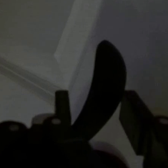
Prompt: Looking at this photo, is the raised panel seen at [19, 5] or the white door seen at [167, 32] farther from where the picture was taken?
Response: the raised panel

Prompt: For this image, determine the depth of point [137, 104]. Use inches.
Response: about 6.2 in

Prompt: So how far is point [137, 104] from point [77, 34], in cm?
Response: about 14.5 cm

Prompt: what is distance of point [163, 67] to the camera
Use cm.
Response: about 20.6 cm

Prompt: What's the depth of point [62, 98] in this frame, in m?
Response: about 0.154 m

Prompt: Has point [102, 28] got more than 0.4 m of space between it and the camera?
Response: no

